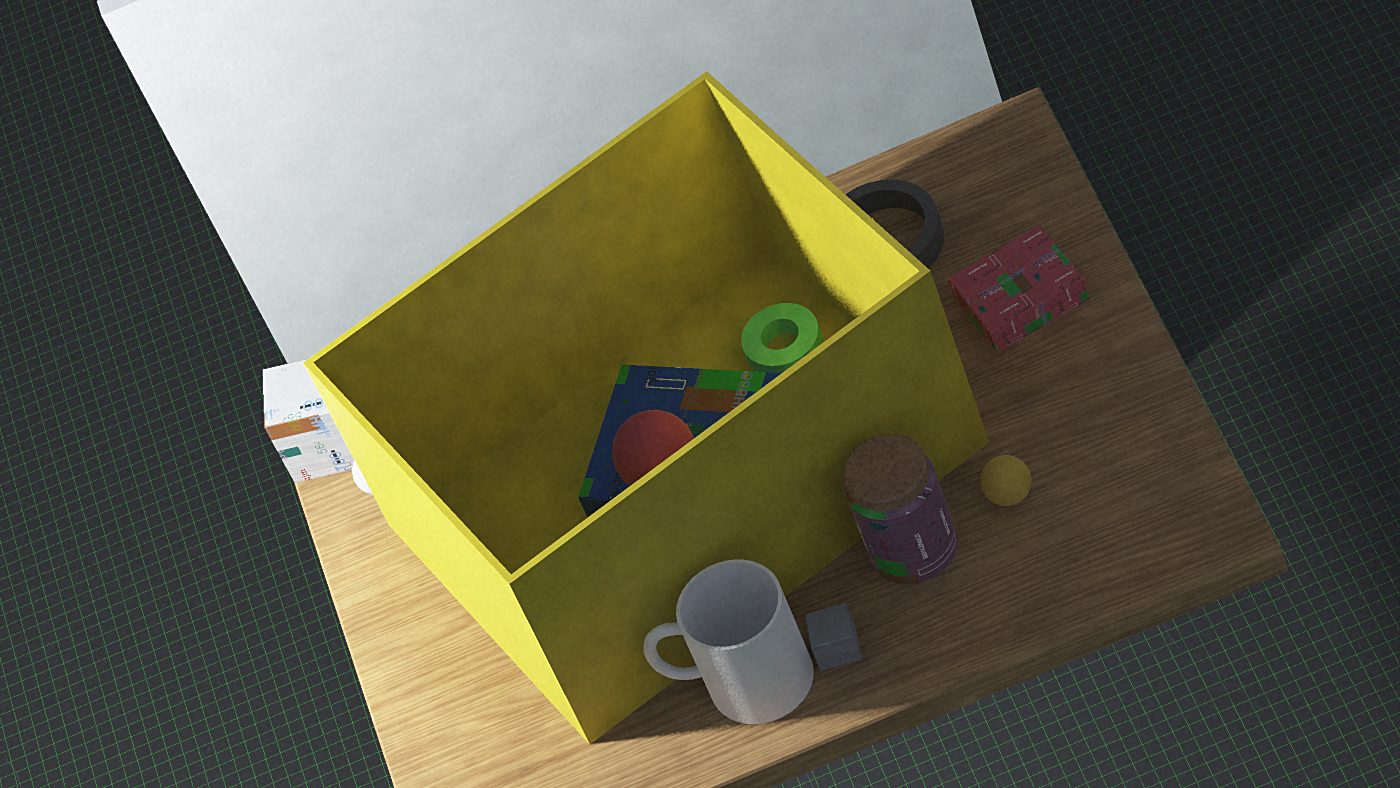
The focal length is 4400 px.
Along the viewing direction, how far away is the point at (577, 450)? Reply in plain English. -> The point at (577, 450) appears at a camera distance of 11.8 ft.
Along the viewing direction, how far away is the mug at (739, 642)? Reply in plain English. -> The mug at (739, 642) appears at a camera distance of 11.3 ft.
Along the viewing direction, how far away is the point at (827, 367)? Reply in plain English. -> The point at (827, 367) appears at a camera distance of 10.9 ft.
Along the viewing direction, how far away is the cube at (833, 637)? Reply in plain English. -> The cube at (833, 637) appears at a camera distance of 11.1 ft.
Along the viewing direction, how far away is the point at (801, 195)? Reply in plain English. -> The point at (801, 195) appears at a camera distance of 11.4 ft.
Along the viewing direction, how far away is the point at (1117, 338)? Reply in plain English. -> The point at (1117, 338) appears at a camera distance of 11.6 ft.
